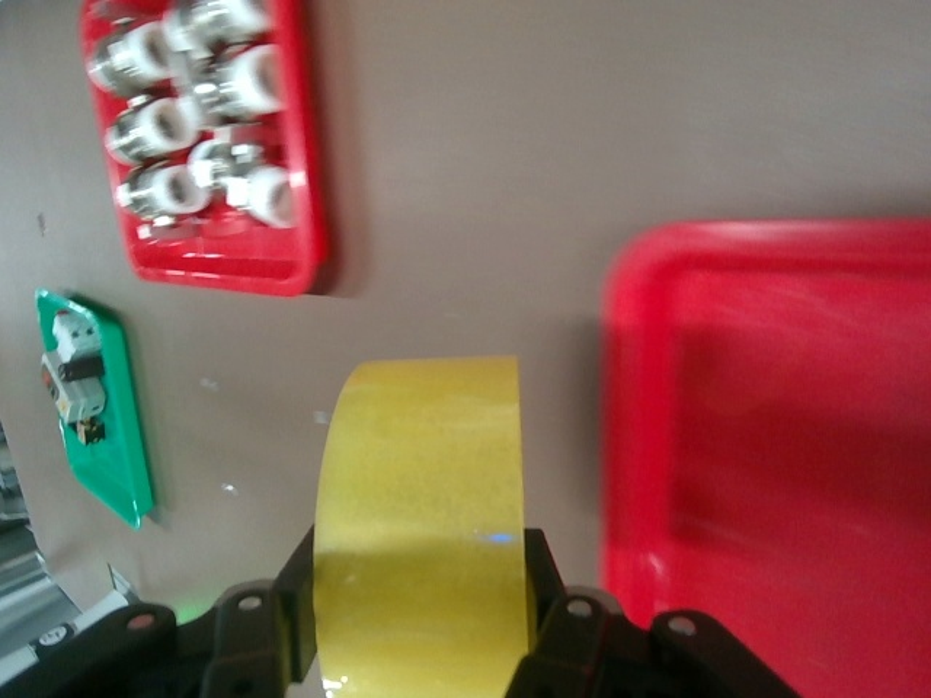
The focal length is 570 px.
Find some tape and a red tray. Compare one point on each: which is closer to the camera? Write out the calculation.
Tape: at (418, 538), depth ≈ 12.4 cm
Red tray: at (767, 367), depth ≈ 25.5 cm
Compare the depths: 12.4 < 25.5
Closer to the camera: tape
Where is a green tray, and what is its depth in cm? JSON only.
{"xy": [111, 466], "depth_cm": 86.6}
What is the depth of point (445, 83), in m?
0.33
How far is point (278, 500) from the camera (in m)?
0.58
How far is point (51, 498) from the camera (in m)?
1.24
